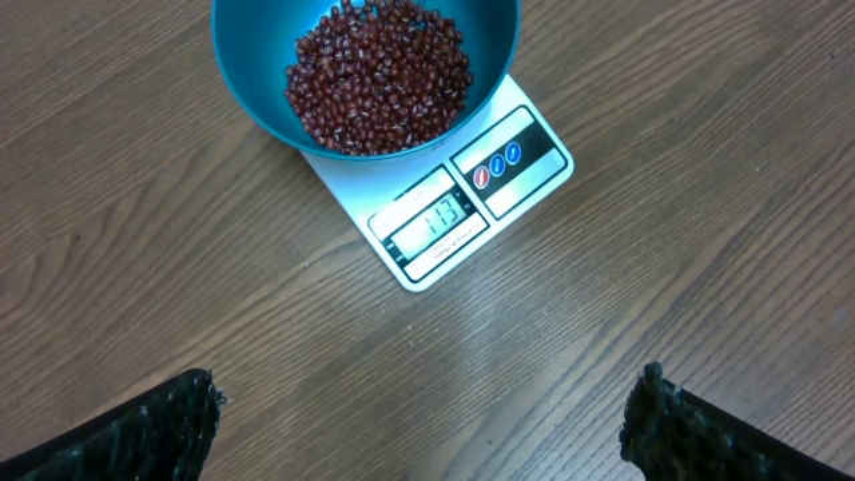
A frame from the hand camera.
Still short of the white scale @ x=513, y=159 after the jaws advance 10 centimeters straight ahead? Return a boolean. true
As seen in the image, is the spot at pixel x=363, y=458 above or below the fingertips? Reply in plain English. The spot at pixel x=363, y=458 appears below the fingertips in the image.
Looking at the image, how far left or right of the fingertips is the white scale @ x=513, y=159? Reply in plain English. Estimate: 6.0 centimeters to the right.
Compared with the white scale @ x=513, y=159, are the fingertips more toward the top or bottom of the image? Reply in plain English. The fingertips are nearer the bottom of the image than the white scale @ x=513, y=159.
